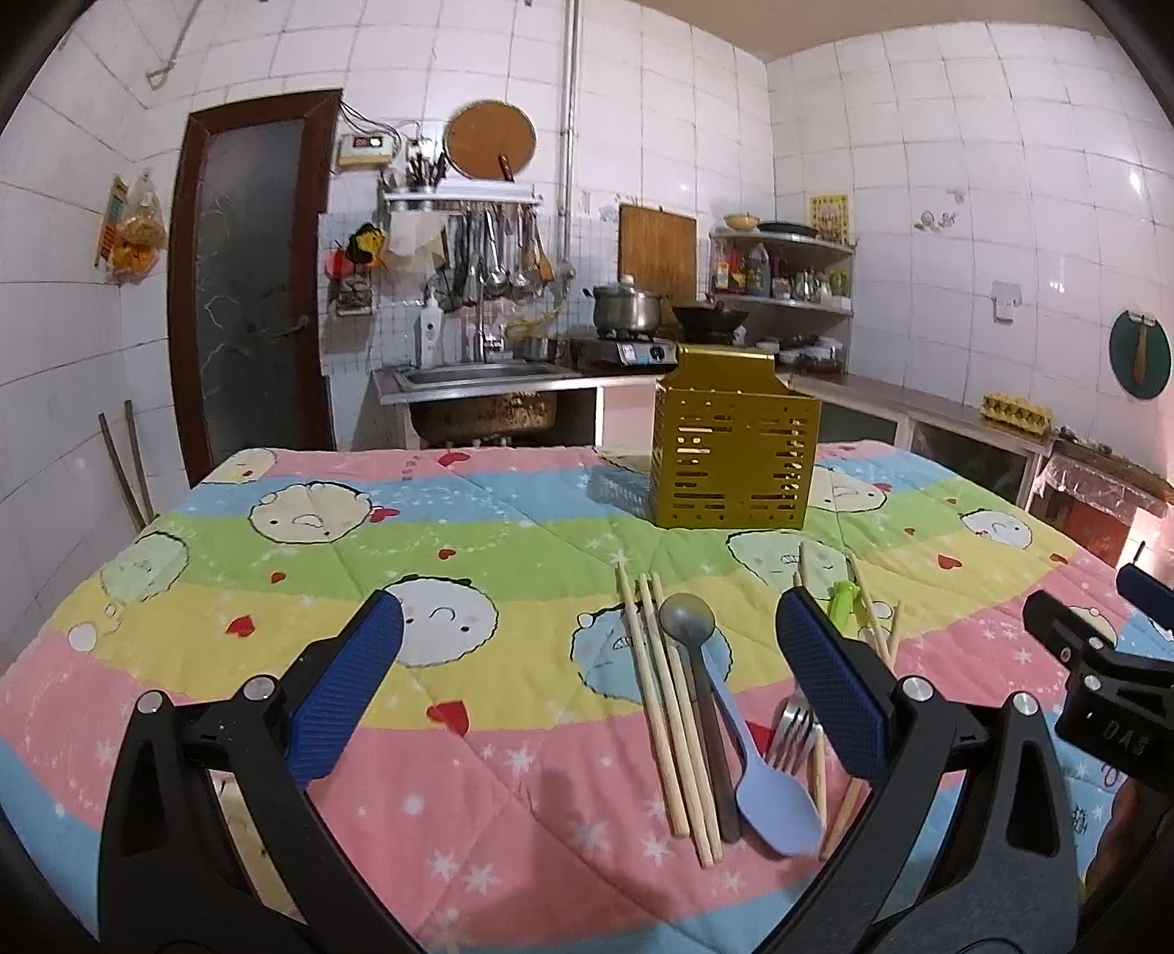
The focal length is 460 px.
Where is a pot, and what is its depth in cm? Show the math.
Location: (624, 312)
Endpoints: (593, 308), (660, 304)
Span in pixels = sqrt((660 - 593)^2 + (308 - 304)^2) = 67 px
Actual span ≈ 23.5 cm
Distance from the camera = focal length * actual span / span in pixels = 460 * 23.5 / 67 = 161.3 cm
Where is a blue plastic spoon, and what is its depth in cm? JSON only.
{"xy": [773, 797], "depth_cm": 15.1}
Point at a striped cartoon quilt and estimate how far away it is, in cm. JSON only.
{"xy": [309, 588], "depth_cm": 28.3}
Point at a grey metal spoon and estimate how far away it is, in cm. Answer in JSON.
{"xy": [688, 621], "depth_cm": 26.0}
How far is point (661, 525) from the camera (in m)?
0.42
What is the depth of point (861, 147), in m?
1.56
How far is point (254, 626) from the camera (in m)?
0.23
